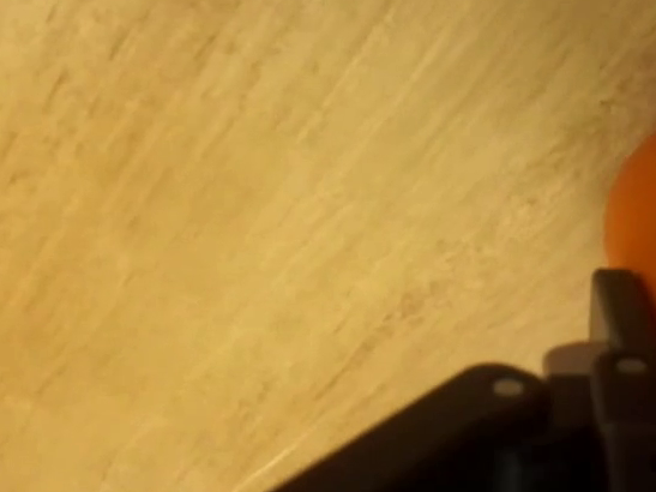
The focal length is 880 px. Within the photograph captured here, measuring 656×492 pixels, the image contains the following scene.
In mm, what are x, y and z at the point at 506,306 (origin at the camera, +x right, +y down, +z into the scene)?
(48, 16, 233)

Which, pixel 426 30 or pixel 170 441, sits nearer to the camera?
pixel 426 30

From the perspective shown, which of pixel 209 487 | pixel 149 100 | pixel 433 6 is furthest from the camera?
pixel 209 487

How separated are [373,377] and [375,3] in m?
0.107

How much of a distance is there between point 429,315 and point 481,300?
0.015m

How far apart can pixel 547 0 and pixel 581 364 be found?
0.091 meters

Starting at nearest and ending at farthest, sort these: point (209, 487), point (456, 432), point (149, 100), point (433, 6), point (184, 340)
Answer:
point (456, 432) → point (433, 6) → point (149, 100) → point (184, 340) → point (209, 487)

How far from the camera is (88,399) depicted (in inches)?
10.83

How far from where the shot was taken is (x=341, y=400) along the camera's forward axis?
259mm

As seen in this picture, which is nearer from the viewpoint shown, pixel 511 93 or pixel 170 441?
pixel 511 93

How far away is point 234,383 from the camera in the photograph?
26.3 centimetres

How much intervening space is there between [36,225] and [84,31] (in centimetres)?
5.7

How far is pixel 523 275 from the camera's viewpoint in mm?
227

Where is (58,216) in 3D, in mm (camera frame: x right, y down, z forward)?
(-69, -8, 245)

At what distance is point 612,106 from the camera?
0.658 ft

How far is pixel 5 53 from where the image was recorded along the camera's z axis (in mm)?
225

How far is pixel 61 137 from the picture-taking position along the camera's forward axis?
23.3 centimetres

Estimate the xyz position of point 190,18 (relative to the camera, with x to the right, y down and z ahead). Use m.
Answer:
(-0.031, -0.053, 0.211)

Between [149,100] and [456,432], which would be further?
[149,100]

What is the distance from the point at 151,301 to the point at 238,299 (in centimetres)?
2.4

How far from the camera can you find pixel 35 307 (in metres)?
0.262

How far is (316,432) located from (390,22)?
0.414 ft

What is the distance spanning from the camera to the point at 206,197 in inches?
9.21
